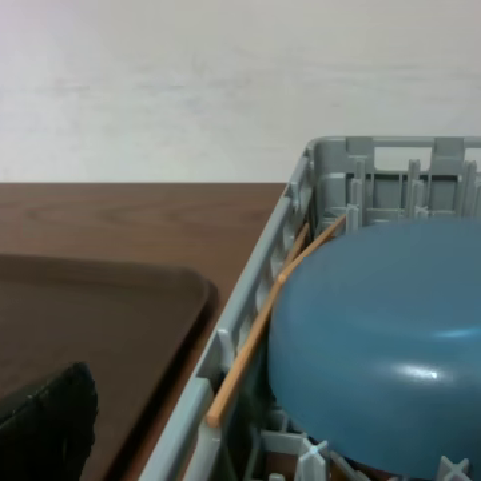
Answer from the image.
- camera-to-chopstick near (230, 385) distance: 20.3 centimetres.
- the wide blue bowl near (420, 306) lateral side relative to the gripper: Right.
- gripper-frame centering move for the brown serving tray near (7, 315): Left: 26.7 centimetres, down: 15.5 centimetres.
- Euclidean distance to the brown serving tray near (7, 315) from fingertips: 39.9 centimetres.
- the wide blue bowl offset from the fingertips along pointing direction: 10.5 centimetres.
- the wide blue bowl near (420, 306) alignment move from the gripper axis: Right: 5.8 centimetres, down: 4.5 centimetres.
